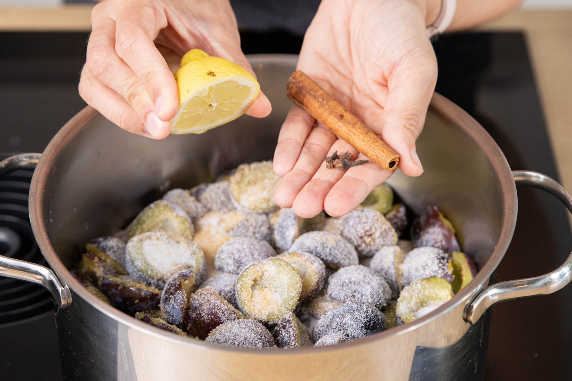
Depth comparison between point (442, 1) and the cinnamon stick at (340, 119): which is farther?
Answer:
point (442, 1)
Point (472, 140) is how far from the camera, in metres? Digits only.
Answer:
0.435
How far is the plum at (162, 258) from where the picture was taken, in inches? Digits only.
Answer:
17.2
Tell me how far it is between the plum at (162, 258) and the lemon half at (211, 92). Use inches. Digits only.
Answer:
4.0
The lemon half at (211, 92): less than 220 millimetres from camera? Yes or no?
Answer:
no
